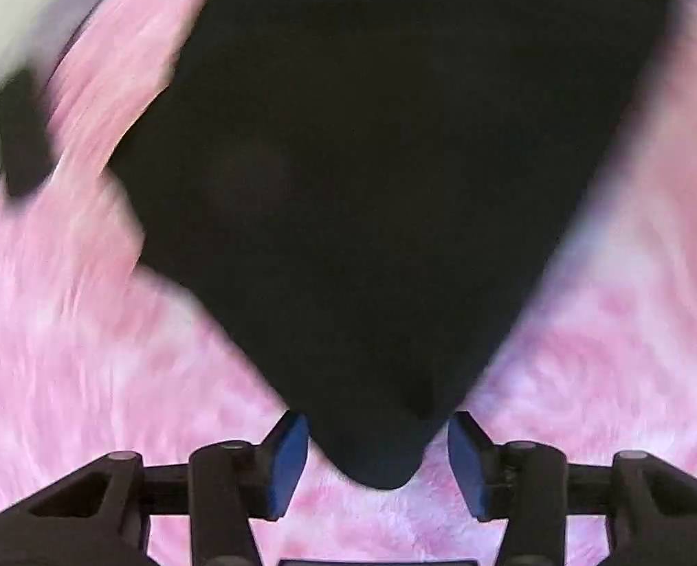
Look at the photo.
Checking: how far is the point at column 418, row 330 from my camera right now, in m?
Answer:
0.238 m
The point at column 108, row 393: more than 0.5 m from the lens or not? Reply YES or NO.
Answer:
NO
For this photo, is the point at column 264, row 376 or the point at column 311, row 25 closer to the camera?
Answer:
the point at column 264, row 376
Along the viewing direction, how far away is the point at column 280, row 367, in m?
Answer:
0.264 m
